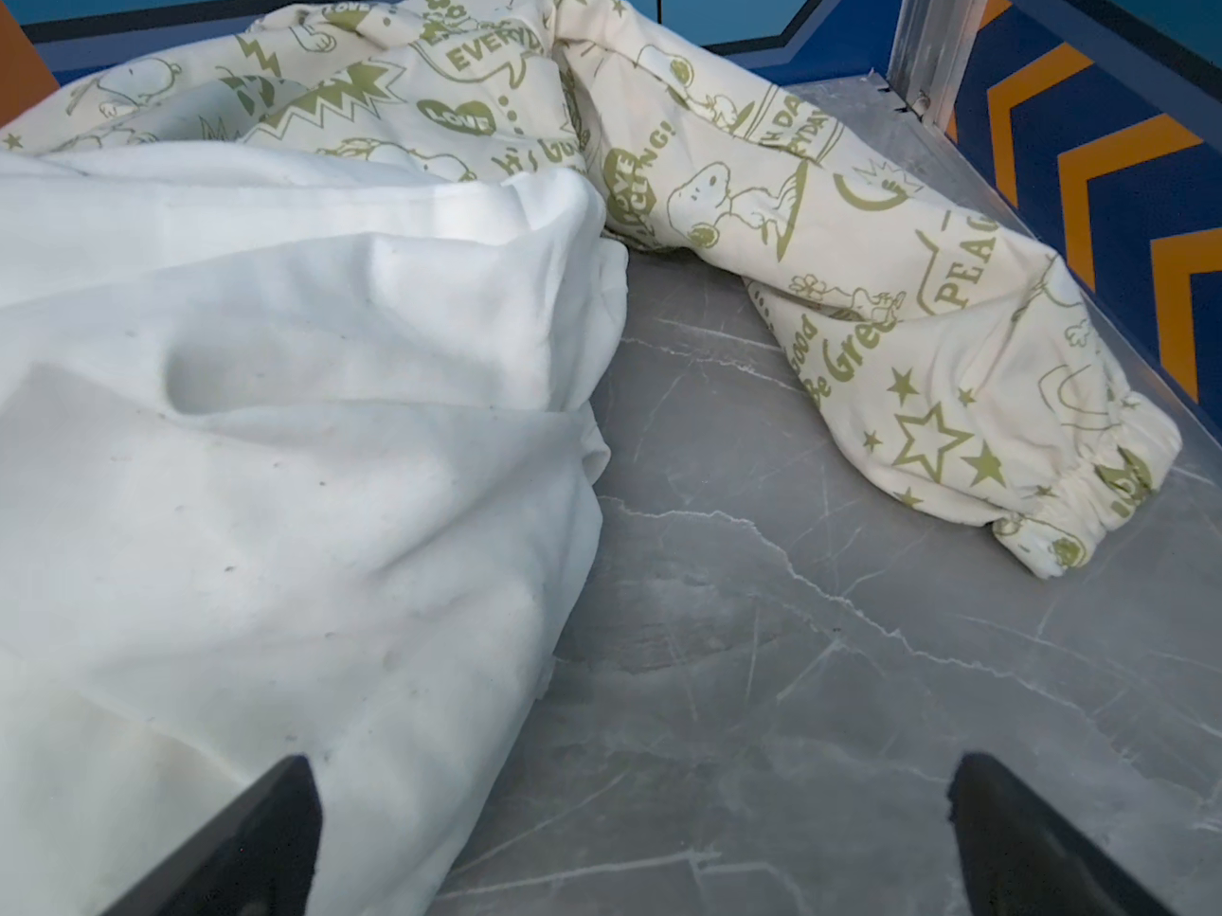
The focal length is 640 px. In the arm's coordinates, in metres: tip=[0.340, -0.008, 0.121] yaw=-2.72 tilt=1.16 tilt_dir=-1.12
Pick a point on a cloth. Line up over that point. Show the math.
Cloth: at (172, 419)
Where the gripper would land: (654, 882)
Error right in the image ≈ -0.074 m
Error up in the image ≈ 0.047 m
Image right, in the arm's axes = (cos(yaw), sin(yaw)) = (cos(-2.72), sin(-2.72)) = (-0.912, -0.409)
Image up, in the arm's axes = (-sin(yaw), cos(yaw)) = (0.409, -0.912)
Move = error right * image right + error up * image up = -0.074 * (-0.912, -0.409) + 0.047 * (0.409, -0.912) = (0.087, -0.013) m
Target = tip + move = (0.340, -0.008) + (0.087, -0.013) = (0.427, -0.021) m
Length of the move = sqrt(0.087^2 + (-0.013)^2) = 0.088 m
Lined up before moving (within 0.02 m)? 0.088 >= 0.02, so no
